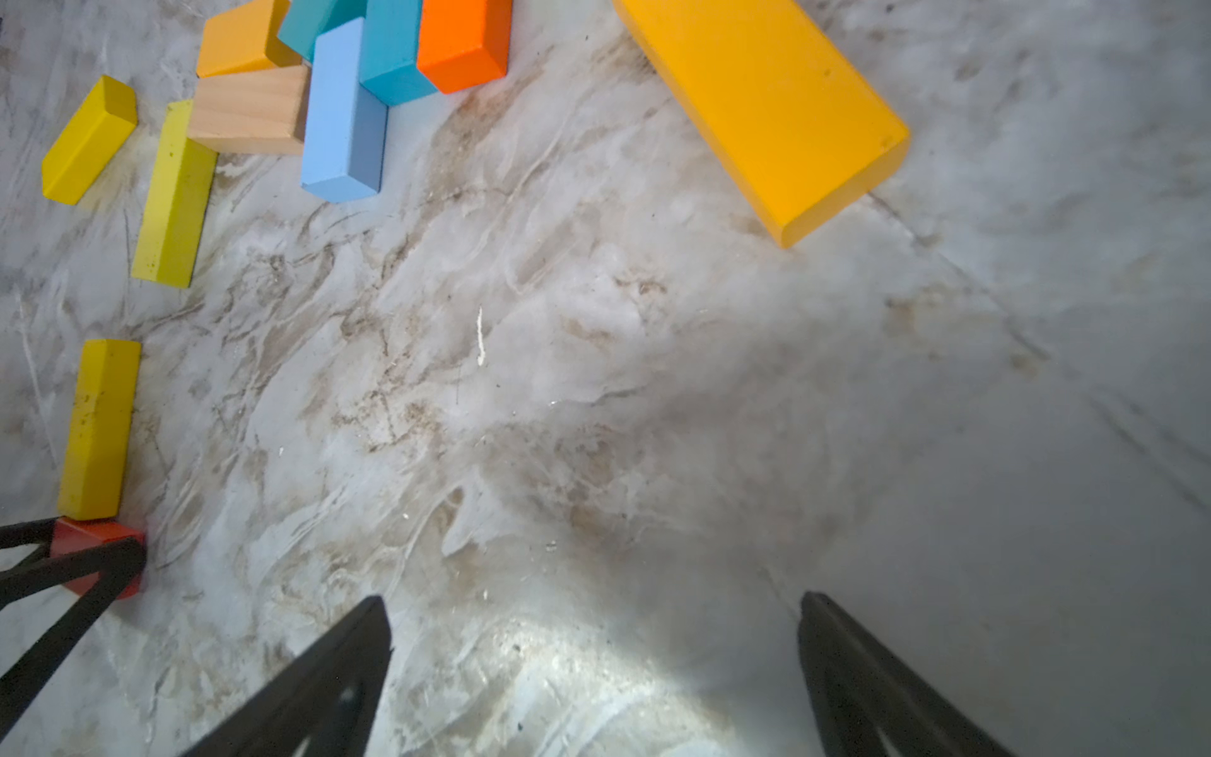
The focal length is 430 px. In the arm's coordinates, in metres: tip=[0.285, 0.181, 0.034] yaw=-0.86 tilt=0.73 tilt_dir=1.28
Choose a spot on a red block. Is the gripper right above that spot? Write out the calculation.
Red block: pixel (95, 537)
Where the gripper would land: (634, 588)
Error right in the picture ≈ -0.271 m
Error up in the picture ≈ -0.010 m (as if seen from straight overhead; perspective puts the point's pixel above the landing spot)
Picture right, in the arm's axes = (cos(yaw), sin(yaw)) = (cos(-0.86), sin(-0.86)) = (0.652, -0.758)
Picture up, in the arm's axes = (-sin(yaw), cos(yaw)) = (0.758, 0.652)
Move = error right × picture right + error up × picture up = -0.271 × (0.652, -0.758) + (-0.010) × (0.758, 0.652) = (-0.184, 0.199) m
New position = tip + move = (0.285, 0.181) + (-0.184, 0.199) = (0.101, 0.380) m
Length of the move = √((-0.184)² + 0.199²) = 0.271 m
Lined up (within 0.02 m)? 0.271 ≥ 0.02, so no
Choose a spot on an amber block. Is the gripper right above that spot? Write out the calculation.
Amber block: pixel (767, 111)
Where the gripper would land: (634, 588)
Error right in the picture ≈ 0.039 m
Error up in the picture ≈ 0.108 m
Picture right, in the arm's axes = (cos(yaw), sin(yaw)) = (cos(-0.86), sin(-0.86)) = (0.652, -0.758)
Picture up, in the arm's axes = (-sin(yaw), cos(yaw)) = (0.758, 0.652)
Move = error right × picture right + error up × picture up = 0.039 × (0.652, -0.758) + 0.108 × (0.758, 0.652) = (0.107, 0.041) m
New position = tip + move = (0.285, 0.181) + (0.107, 0.041) = (0.392, 0.222) m
Length of the move = √(0.107² + 0.041²) = 0.115 m
Lined up (within 0.02 m)? 0.115 ≥ 0.02, so no
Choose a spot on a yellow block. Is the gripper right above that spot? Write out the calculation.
Yellow block: pixel (98, 426)
Where the gripper would land: (634, 588)
Error right in the picture ≈ -0.292 m
Error up in the picture ≈ 0.040 m
Picture right, in the arm's axes = (cos(yaw), sin(yaw)) = (cos(-0.86), sin(-0.86)) = (0.652, -0.758)
Picture up, in the arm's axes = (-sin(yaw), cos(yaw)) = (0.758, 0.652)
Move = error right × picture right + error up × picture up = -0.292 × (0.652, -0.758) + 0.040 × (0.758, 0.652) = (-0.160, 0.247) m
New position = tip + move = (0.285, 0.181) + (-0.160, 0.247) = (0.125, 0.428) m
Length of the move = √((-0.160)² + 0.247²) = 0.294 m
Lined up (within 0.02 m)? 0.294 ≥ 0.02, so no
